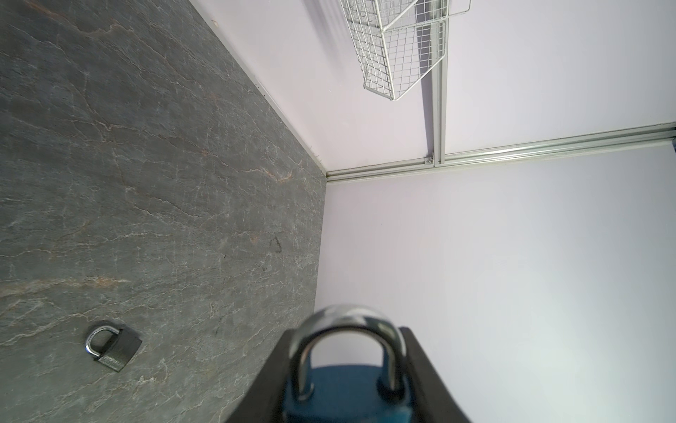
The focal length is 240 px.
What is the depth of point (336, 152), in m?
0.800
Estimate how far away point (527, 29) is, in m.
0.425
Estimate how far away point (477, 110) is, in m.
0.597
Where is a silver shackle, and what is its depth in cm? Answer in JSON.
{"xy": [348, 318], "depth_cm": 7.1}
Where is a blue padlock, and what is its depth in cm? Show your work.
Position in the image: (348, 394)
Opposite edges: (290, 364), (404, 364)
Apparent size = 404 - 290 = 114 px
Real size ≈ 3.5 cm
Depth = focal length * real size / apparent size = 240 * 3.5 / 114 = 7.4 cm
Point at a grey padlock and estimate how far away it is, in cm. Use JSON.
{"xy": [123, 344], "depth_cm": 26.4}
